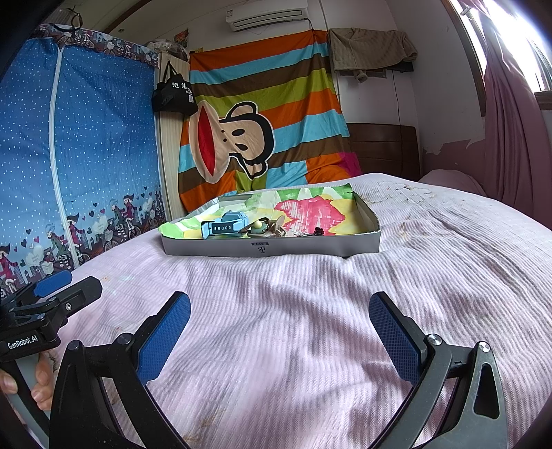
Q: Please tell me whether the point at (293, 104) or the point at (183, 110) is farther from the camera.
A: the point at (293, 104)
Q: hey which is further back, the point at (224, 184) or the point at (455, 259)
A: the point at (224, 184)
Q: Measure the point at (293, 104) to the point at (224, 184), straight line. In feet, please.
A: roughly 2.8 ft
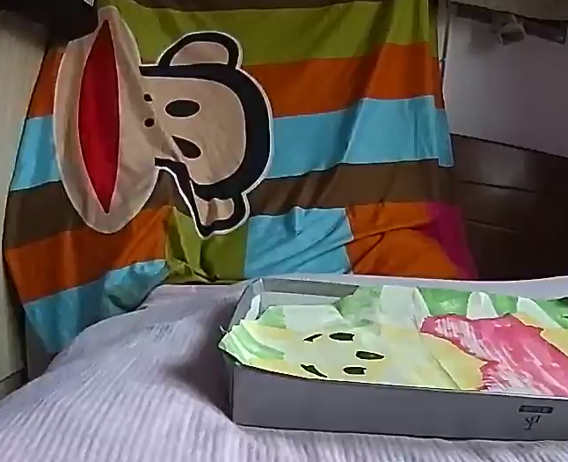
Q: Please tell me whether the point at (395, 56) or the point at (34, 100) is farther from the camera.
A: the point at (395, 56)
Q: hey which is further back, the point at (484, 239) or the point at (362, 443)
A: the point at (484, 239)
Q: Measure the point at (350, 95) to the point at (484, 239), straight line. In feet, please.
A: roughly 2.1 ft
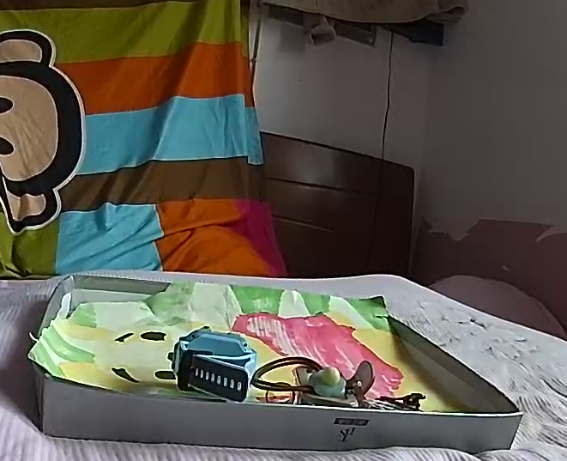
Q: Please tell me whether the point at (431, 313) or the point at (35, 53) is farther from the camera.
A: the point at (35, 53)
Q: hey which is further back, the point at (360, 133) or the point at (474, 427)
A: the point at (360, 133)
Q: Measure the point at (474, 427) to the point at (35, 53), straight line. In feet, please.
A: roughly 5.4 ft
